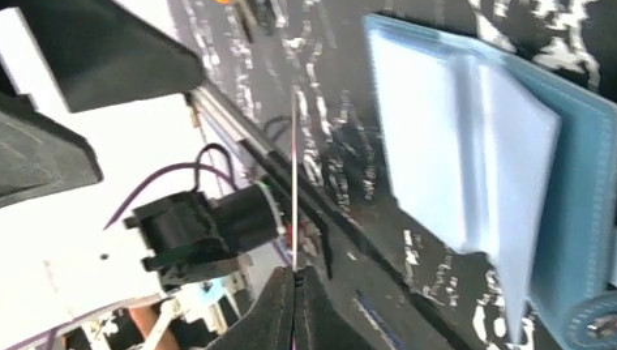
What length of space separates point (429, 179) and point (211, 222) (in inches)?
12.23

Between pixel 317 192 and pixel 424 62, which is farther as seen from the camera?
pixel 317 192

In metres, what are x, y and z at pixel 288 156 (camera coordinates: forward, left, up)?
(0.509, 0.018, 0.016)

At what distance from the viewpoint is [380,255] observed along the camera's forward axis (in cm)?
41.8

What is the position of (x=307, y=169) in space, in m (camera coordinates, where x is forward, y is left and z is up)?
(0.476, 0.001, 0.004)

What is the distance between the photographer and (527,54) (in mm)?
199

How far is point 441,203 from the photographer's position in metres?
0.26

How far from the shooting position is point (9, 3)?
0.24 m

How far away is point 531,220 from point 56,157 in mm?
151

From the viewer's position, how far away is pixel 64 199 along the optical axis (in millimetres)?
805

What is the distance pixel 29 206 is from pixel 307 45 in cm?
58.3

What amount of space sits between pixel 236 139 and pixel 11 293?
300 mm

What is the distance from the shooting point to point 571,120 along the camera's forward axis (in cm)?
16.6

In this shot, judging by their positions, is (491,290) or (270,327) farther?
(491,290)

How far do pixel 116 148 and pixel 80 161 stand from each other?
68.2 centimetres

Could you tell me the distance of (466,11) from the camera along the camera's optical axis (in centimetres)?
21.9

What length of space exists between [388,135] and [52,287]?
34.1 cm

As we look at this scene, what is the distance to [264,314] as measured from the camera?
103 mm

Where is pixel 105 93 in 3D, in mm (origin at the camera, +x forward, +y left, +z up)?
(251, 90, 36)

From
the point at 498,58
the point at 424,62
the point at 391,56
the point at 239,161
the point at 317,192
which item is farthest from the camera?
the point at 239,161

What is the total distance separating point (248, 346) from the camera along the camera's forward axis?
0.09m

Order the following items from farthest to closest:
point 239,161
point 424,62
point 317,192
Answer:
point 239,161, point 317,192, point 424,62
